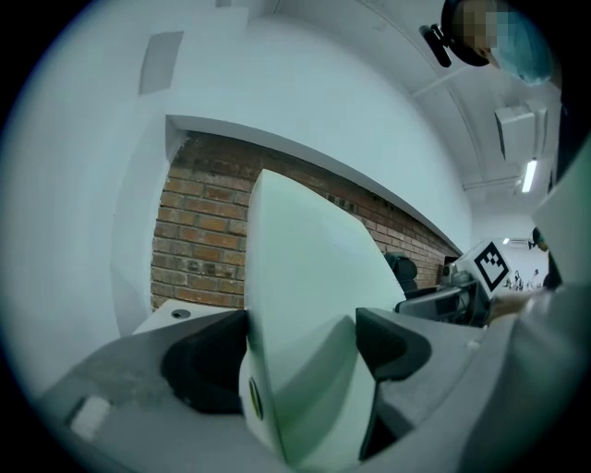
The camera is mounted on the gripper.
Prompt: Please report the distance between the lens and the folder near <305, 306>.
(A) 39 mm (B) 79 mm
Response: (B) 79 mm

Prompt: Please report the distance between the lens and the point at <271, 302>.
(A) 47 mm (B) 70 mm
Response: (B) 70 mm

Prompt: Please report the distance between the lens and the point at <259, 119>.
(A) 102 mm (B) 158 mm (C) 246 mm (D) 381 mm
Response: (D) 381 mm

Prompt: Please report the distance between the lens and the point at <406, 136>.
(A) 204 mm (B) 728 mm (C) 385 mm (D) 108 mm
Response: (B) 728 mm

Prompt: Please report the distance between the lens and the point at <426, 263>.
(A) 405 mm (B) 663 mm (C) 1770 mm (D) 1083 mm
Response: (D) 1083 mm

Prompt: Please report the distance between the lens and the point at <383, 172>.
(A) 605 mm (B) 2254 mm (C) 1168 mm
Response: (A) 605 mm

